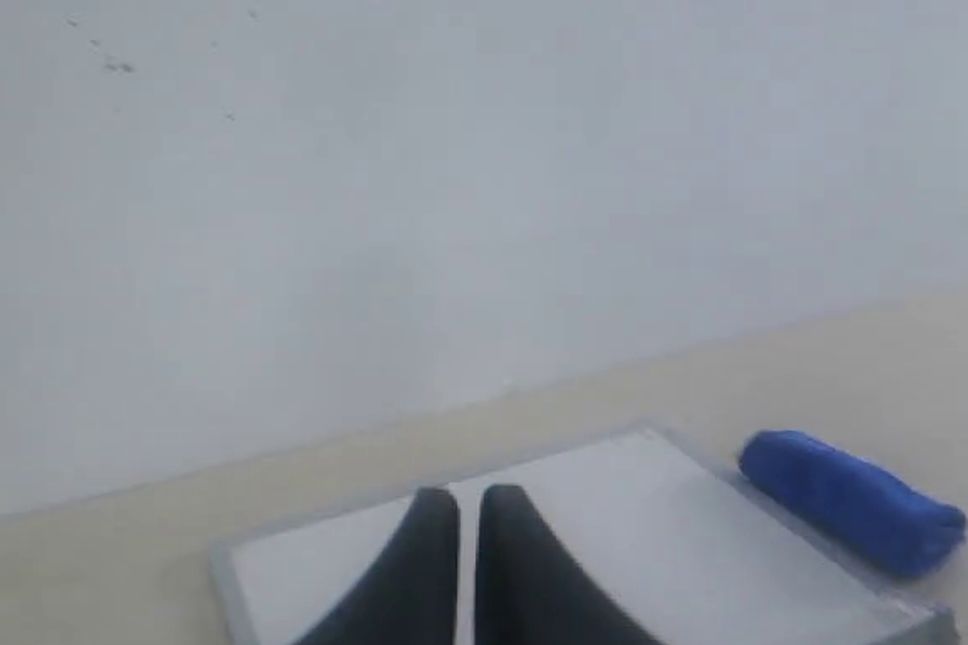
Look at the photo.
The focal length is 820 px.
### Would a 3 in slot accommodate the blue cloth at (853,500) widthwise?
Yes

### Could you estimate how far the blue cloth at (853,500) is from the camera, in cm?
It's roughly 58.6 cm from the lens.

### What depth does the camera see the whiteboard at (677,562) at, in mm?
About 575 mm from the camera.

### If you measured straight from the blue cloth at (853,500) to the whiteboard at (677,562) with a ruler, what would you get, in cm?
The distance is about 13.3 cm.

